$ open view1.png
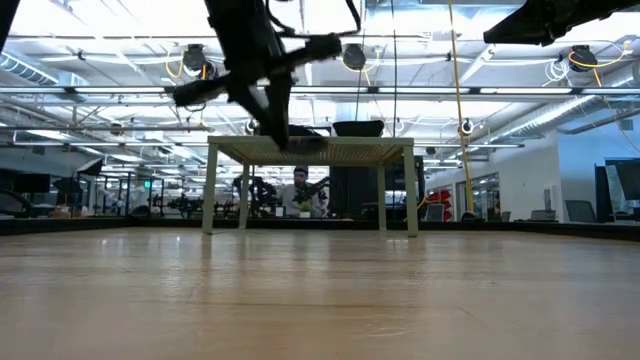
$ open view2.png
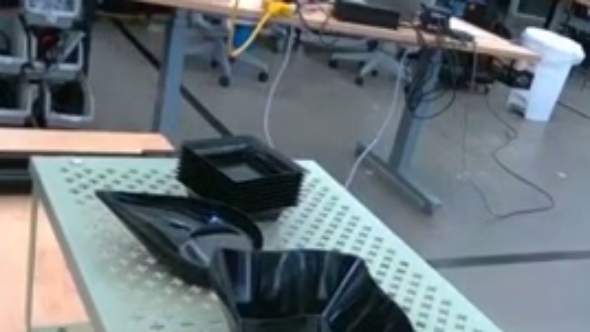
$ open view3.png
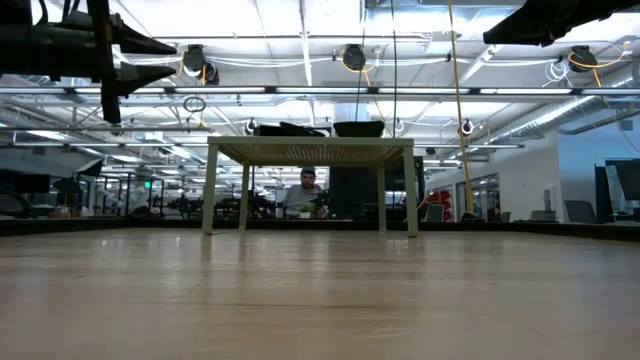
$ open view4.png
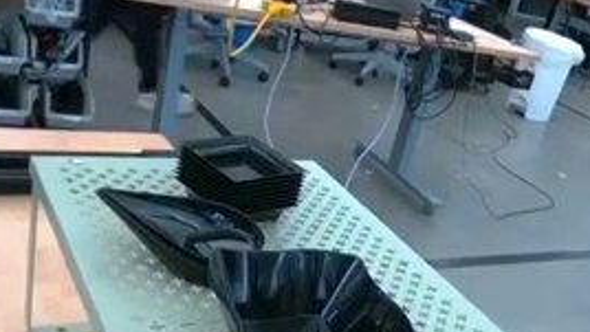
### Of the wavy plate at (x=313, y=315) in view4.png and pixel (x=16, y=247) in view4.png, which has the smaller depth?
Should be the wavy plate at (x=313, y=315) in view4.png.

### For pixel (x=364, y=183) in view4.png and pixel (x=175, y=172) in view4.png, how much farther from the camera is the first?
Roughly 2.80 m.

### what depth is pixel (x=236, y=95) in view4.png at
The depth is 4.10 m.

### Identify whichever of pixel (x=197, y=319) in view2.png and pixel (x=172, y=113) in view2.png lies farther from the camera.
Pixel (x=172, y=113) in view2.png is further.

